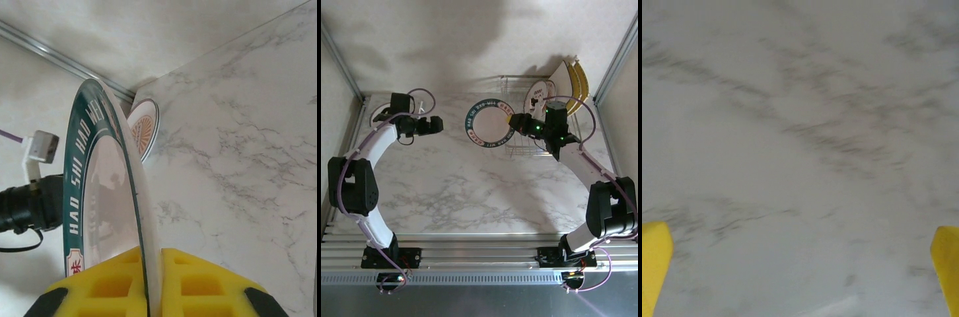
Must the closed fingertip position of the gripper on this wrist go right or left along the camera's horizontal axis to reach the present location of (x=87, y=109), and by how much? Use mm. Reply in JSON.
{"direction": "left", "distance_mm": 39}

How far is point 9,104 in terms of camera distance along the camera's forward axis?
0.682 m

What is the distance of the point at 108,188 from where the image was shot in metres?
0.159

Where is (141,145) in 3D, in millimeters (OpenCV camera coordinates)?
(-41, -31, 630)

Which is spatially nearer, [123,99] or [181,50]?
[181,50]

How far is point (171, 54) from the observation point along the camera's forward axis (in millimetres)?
595

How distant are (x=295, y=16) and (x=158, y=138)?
0.338 metres

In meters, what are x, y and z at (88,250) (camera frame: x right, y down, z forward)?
(-0.051, 0.066, 0.186)

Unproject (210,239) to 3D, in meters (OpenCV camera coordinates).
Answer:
(0.076, 0.117, 0.375)

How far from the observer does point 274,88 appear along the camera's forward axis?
0.374 metres

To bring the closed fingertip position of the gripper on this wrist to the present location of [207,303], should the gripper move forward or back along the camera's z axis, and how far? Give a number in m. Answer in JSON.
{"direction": "back", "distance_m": 0.035}

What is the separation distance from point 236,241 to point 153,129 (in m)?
0.337

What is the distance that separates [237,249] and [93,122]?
10.70 inches

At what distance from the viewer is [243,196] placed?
13.97 inches

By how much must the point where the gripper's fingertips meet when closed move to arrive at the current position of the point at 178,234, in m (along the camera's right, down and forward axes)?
(0.034, 0.091, 0.340)

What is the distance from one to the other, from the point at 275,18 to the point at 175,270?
1.543ft

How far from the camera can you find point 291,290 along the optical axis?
0.266 metres

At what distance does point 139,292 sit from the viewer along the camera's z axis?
0.203 ft

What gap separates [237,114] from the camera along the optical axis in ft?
1.372

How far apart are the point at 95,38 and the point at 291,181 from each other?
52.7 centimetres

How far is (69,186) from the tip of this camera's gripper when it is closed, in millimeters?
128

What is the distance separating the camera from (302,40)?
362 mm

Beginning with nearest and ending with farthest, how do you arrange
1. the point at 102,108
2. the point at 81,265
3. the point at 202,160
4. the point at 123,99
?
the point at 102,108 → the point at 81,265 → the point at 202,160 → the point at 123,99

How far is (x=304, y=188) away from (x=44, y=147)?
0.329 m

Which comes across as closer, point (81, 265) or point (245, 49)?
point (81, 265)

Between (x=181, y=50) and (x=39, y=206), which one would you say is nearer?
(x=39, y=206)

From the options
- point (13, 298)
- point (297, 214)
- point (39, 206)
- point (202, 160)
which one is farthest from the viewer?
point (13, 298)
